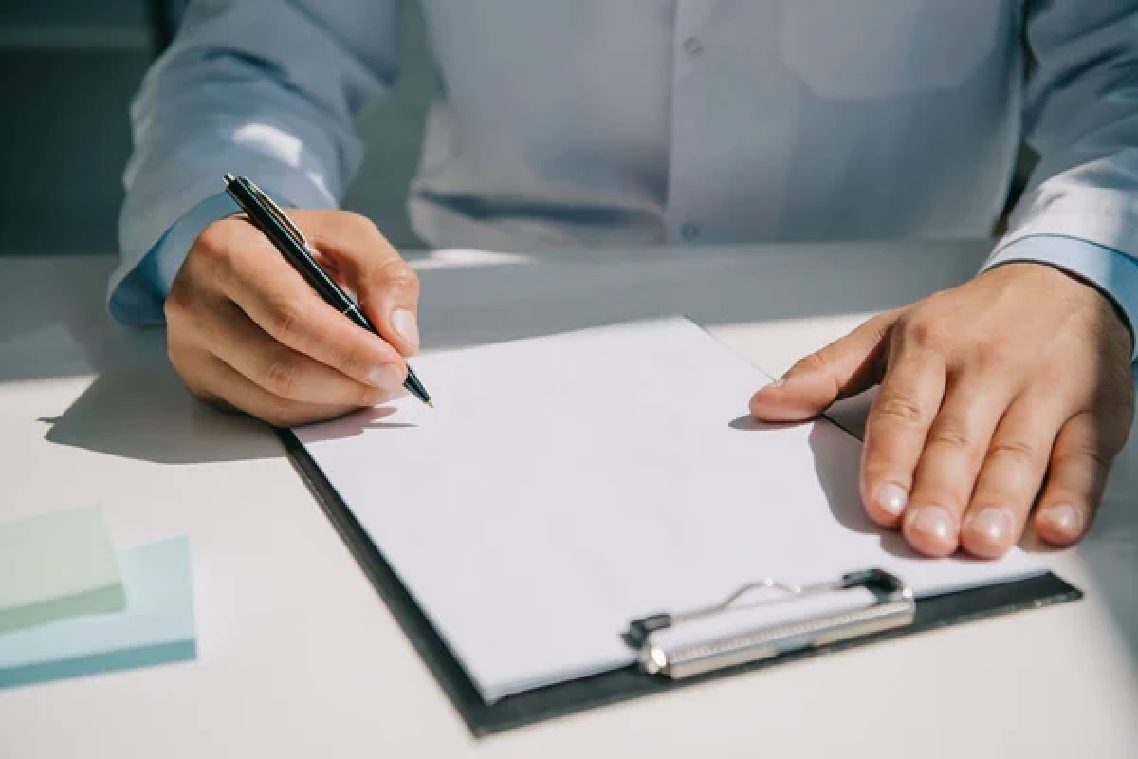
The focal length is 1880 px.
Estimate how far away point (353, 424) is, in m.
0.747
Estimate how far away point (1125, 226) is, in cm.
82.2
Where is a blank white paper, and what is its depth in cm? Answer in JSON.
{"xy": [604, 496], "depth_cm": 68.2}
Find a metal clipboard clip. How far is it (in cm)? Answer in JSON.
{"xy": [769, 634], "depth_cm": 60.2}
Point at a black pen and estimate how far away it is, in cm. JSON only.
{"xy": [304, 260], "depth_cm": 75.7}
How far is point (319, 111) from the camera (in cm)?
104.1
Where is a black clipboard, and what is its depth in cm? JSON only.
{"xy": [630, 674], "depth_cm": 59.4}
